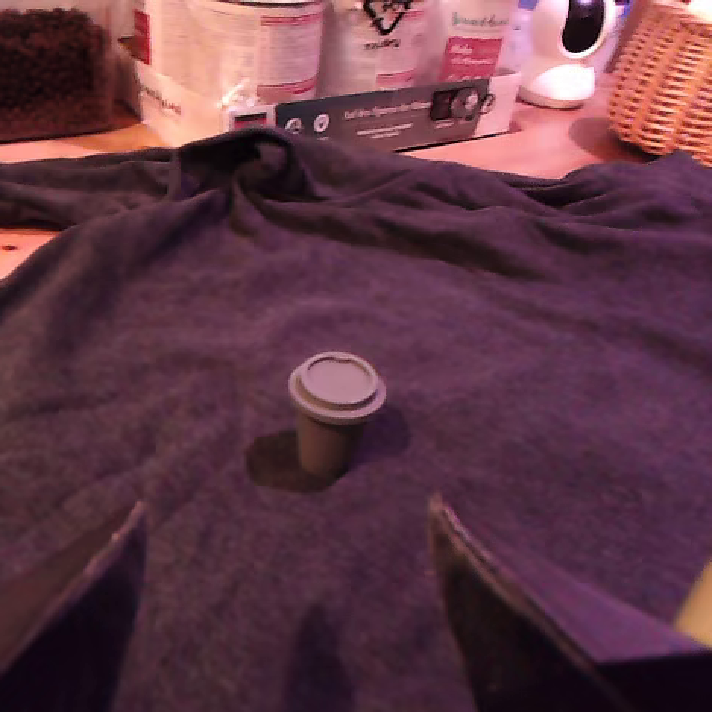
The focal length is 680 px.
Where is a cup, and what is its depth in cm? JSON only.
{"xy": [336, 387], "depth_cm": 25.1}
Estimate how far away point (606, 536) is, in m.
0.253
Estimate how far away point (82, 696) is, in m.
0.097
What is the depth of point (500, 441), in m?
0.286
